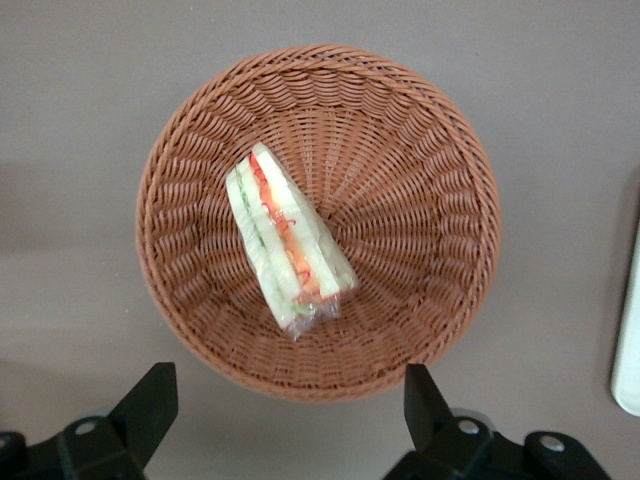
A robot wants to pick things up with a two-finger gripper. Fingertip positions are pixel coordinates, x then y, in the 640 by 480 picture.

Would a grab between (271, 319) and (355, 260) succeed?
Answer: Yes

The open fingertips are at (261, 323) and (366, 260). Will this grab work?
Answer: Yes

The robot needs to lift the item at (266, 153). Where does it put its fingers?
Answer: [[245, 294], [341, 226]]

